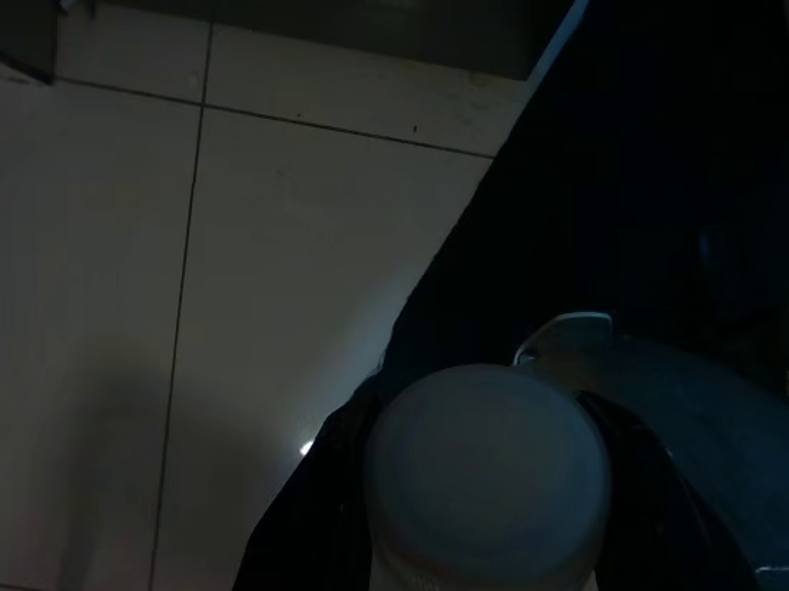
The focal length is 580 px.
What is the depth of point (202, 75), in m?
0.617
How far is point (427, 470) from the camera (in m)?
0.083
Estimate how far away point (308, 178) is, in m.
0.641
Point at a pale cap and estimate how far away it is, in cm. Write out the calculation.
Pixel: (486, 480)
Opposite edges: (367, 499), (607, 499)
Apparent size = 607 - 367 = 240 px
Physical size ≈ 3.4 cm
Distance = focal length × physical size / apparent size = 580 × 3.4 / 240 = 8.2 cm
